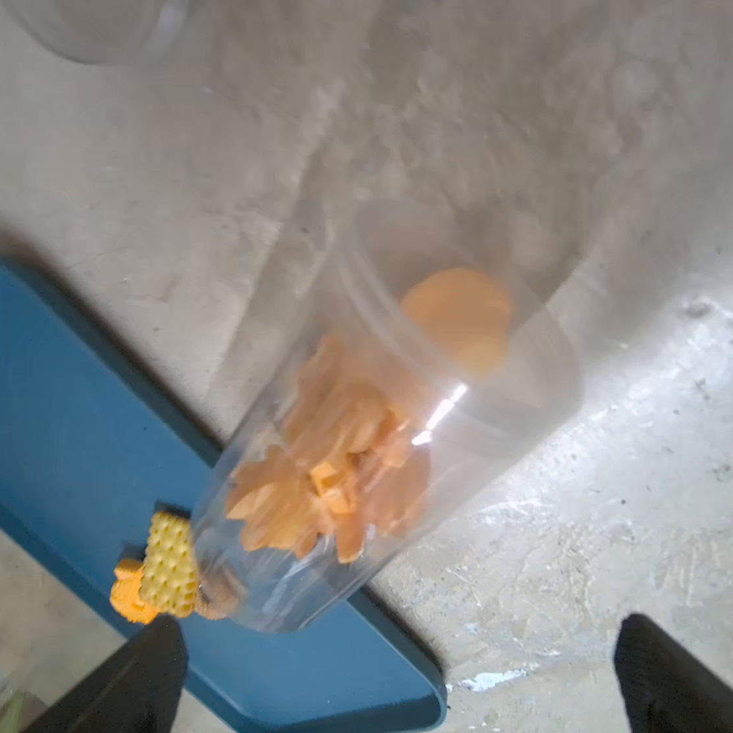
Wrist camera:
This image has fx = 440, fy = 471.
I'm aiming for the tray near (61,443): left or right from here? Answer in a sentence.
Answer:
The side of the gripper that the tray near (61,443) is on is the left.
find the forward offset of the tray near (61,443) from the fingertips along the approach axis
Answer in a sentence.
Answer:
Looking down the gripper's axis, the fingertips are behind the tray near (61,443) by 144 millimetres.
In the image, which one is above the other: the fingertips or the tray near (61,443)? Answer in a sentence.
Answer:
The tray near (61,443) appears above the fingertips in the image.
